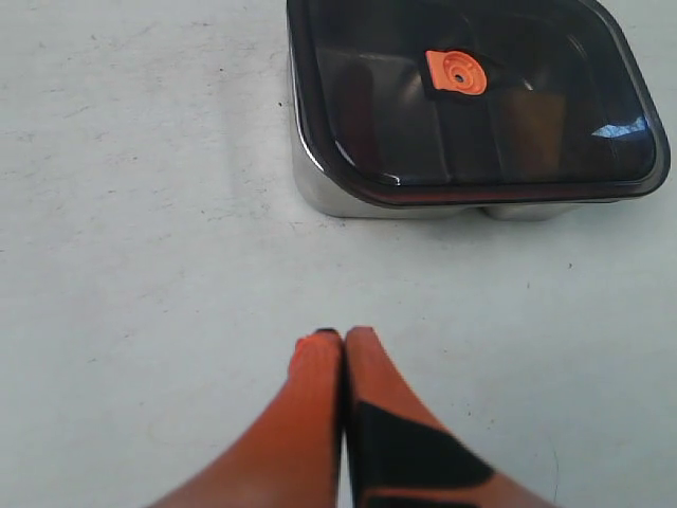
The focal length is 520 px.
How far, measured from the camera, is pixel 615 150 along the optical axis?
315 millimetres

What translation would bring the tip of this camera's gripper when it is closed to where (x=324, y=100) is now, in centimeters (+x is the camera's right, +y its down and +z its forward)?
(-0.8, -9.6, 13.5)

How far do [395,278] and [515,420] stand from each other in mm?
107

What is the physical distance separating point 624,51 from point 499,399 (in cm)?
23.3

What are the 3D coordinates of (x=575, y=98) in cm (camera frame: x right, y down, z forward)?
(15.6, -8.6, 34.4)

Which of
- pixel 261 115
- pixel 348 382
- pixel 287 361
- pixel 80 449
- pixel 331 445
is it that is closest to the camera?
pixel 331 445

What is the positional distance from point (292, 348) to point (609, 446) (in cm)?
20.4

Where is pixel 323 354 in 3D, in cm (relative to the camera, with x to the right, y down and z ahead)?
(-0.3, 2.4, 10.1)

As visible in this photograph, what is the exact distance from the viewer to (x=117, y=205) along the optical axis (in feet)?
0.930

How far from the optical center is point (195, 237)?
290mm

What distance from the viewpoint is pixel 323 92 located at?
25.6cm

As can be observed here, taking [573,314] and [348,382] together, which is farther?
[573,314]

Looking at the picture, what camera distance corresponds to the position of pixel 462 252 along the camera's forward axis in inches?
13.27

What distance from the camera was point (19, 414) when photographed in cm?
23.8

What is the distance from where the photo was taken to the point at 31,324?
0.252 metres

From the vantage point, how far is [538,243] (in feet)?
1.173

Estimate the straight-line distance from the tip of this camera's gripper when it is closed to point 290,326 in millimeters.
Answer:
172

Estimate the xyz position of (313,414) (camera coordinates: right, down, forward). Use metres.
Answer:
(-0.004, 0.028, 0.081)

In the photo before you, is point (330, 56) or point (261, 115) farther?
point (261, 115)

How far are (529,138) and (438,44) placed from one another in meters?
0.075

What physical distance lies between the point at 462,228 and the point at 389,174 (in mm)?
113

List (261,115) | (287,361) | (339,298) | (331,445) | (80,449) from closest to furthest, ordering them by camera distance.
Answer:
(331,445)
(80,449)
(287,361)
(339,298)
(261,115)

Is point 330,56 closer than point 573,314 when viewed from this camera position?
Yes

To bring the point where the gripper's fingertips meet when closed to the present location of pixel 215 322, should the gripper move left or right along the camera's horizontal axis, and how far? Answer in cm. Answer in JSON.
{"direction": "left", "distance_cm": 6.6}

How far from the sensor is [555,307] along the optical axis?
0.343 meters

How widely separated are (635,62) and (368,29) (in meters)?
0.180

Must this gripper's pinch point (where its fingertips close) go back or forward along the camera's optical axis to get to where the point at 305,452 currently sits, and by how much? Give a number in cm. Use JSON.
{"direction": "back", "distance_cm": 4.9}
